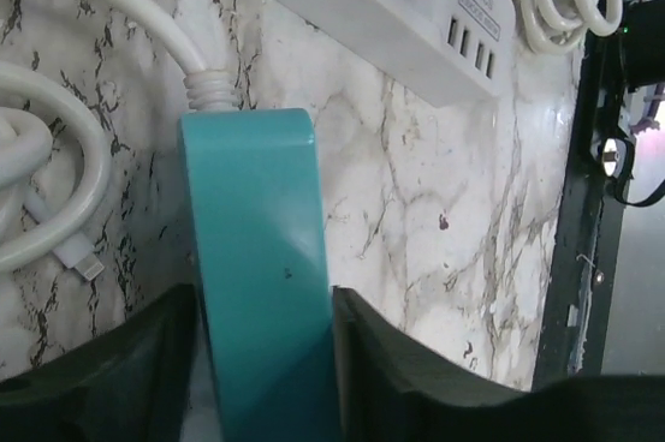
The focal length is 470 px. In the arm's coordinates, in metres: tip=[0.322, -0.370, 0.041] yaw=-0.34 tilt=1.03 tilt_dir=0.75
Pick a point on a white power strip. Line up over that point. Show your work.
White power strip: pixel (420, 11)
Where the gripper would land: (262, 299)
Offset right in the image ≈ 0.062 m
Offset up in the image ≈ 0.104 m
Image right, in the arm's axes = (cos(yaw), sin(yaw)) = (cos(-0.34), sin(-0.34)) = (0.943, -0.333)
Image up, in the arm's axes = (-sin(yaw), cos(yaw)) = (0.333, 0.943)
Move = offset right × image right + offset up × image up = 0.062 × (0.943, -0.333) + 0.104 × (0.333, 0.943) = (0.093, 0.077) m
New position = tip + move = (0.322, -0.370) + (0.093, 0.077) = (0.415, -0.293) m
Length of the move = √(0.093² + 0.077²) = 0.121 m
Lined up before the move (within 0.02 m)? 0.121 ≥ 0.02, so no
